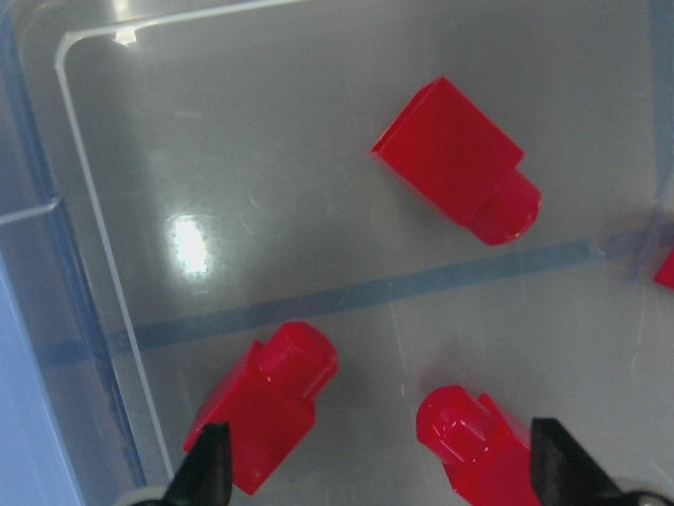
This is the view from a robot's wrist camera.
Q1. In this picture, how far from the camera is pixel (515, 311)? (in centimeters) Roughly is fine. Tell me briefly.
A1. Relative to the camera, pixel (515, 311) sits at a depth of 20 cm.

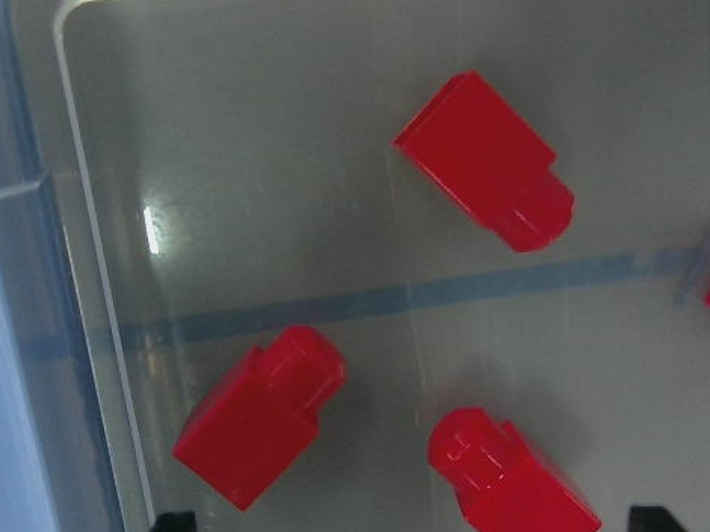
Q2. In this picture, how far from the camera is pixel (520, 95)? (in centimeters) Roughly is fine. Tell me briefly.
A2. Relative to the camera, pixel (520, 95) sits at a depth of 24 cm.

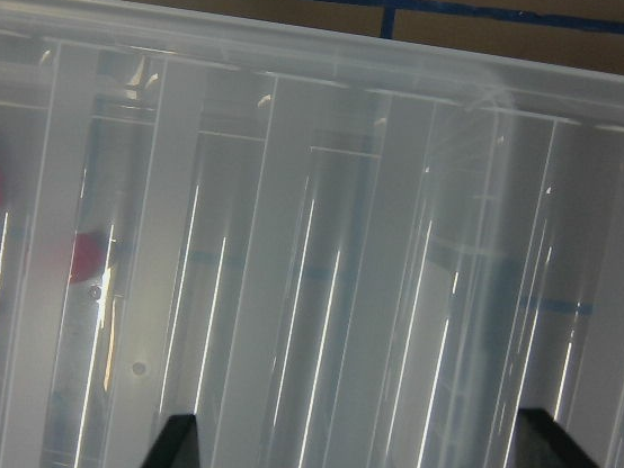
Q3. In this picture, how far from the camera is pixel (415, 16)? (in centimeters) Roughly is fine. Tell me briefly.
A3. Relative to the camera, pixel (415, 16) sits at a depth of 45 cm.

